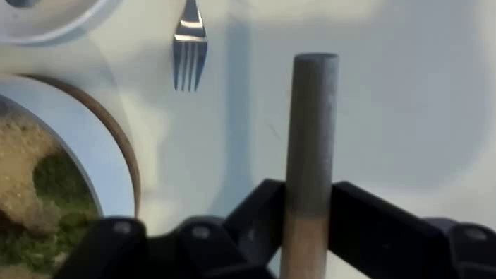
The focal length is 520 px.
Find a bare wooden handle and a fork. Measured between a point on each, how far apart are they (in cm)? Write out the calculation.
Bare wooden handle: at (312, 102), depth: about 14.6 cm
Fork: at (190, 39), depth: about 40.1 cm
Offset in the image plane: about 8.2 cm
Depth offset = 40.1 - 14.6 = 25.5 cm
Total distance = sqrt(offset in the image plane^2 + depth offset^2) = sqrt(8.2^2 + 25.5^2) = 26.8 cm
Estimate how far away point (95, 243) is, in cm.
11.6
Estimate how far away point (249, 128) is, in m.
0.415
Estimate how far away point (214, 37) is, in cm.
40.3
